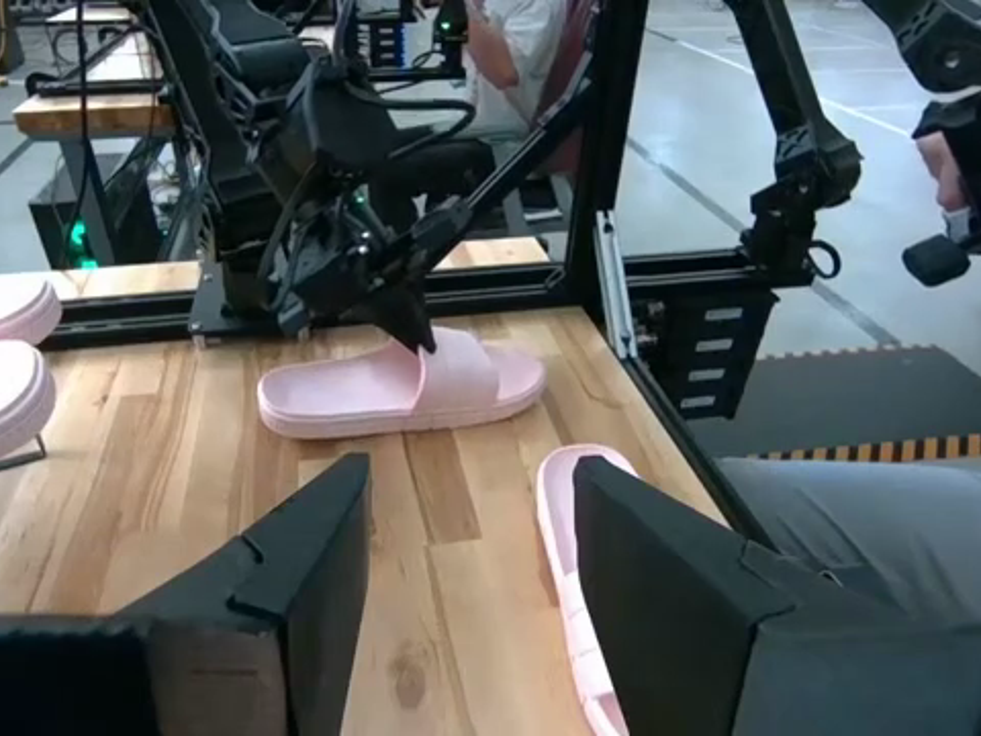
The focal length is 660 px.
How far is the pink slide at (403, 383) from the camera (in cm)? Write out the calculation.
Physical size ~ 26.0 cm
Edge pixels: (261, 404), (540, 364)
Apparent size = sqrt((540 - 261)**2 + (404 - 364)**2) = 282 px
Distance from the camera = focal length * physical size / apparent size = 660 * 26.0 / 282 = 60.9 cm
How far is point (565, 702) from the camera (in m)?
0.387
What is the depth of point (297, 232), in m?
0.517
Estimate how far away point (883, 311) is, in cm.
251.1
